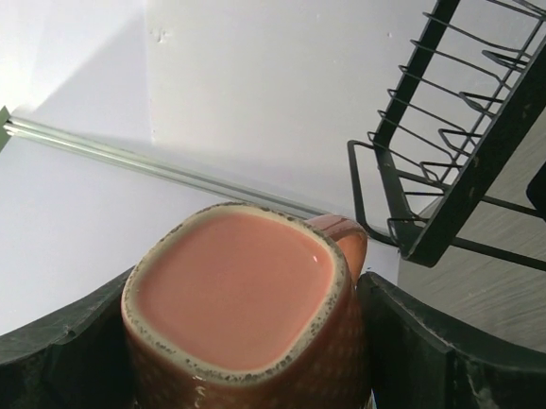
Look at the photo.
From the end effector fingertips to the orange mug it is 1.9 inches.
